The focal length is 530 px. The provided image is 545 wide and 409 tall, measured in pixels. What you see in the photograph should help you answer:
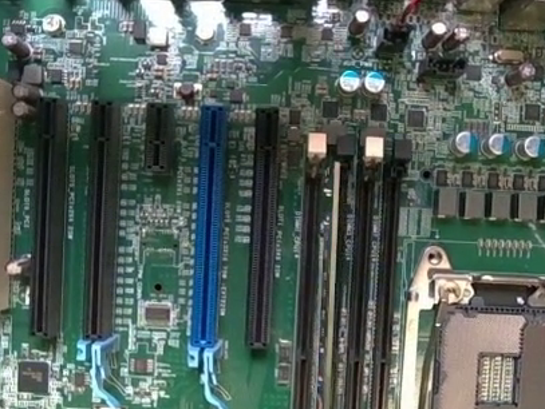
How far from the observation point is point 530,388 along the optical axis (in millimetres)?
202

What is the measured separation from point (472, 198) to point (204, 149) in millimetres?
103

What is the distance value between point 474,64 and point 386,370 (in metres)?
0.125

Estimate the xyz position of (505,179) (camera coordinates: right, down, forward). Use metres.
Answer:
(0.092, -0.010, 0.206)

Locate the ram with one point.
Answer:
(330, 310)

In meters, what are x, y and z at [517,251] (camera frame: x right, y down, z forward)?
(0.097, 0.019, 0.205)

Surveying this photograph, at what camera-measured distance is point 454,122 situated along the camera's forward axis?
0.207 m

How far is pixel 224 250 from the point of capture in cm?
20.5

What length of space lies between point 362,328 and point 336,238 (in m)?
0.037

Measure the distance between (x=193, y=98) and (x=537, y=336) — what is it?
0.164m

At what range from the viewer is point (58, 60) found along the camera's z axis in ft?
0.679

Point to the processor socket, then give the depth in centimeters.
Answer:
[502, 372], 20.3 centimeters

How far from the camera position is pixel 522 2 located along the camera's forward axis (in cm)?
18.9

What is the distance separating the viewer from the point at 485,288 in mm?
204

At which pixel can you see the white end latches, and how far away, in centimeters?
(319, 146), 18.8 centimeters

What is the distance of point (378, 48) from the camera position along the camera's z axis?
20.4 cm

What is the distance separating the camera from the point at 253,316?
20.0 centimetres
